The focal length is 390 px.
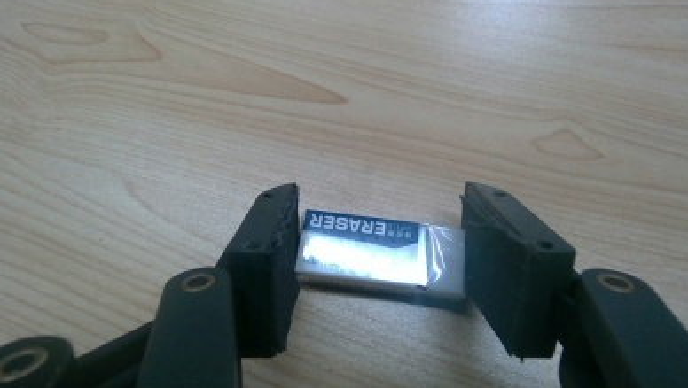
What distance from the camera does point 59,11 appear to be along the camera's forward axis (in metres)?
0.154

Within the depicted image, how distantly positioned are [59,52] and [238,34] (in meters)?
0.068

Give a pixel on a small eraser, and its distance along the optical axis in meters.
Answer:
[371, 252], 0.087 meters

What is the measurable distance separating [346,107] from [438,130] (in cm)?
3.2

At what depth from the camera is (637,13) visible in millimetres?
143

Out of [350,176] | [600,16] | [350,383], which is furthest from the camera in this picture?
[600,16]

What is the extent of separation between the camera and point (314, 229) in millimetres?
90

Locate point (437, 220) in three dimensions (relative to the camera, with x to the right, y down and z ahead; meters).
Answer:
(0.027, 0.008, 0.113)

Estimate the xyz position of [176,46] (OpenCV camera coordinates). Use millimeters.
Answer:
(-63, -55, 144)

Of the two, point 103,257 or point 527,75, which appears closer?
point 103,257

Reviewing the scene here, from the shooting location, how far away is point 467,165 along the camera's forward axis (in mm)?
120

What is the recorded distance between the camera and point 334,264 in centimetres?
8.7

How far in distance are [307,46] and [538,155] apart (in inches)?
3.47

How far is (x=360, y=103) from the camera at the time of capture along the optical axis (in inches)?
5.15

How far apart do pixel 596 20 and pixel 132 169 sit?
0.570ft

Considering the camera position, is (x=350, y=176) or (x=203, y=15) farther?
(x=203, y=15)

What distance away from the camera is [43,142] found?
0.129m

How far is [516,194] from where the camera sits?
4.55 inches
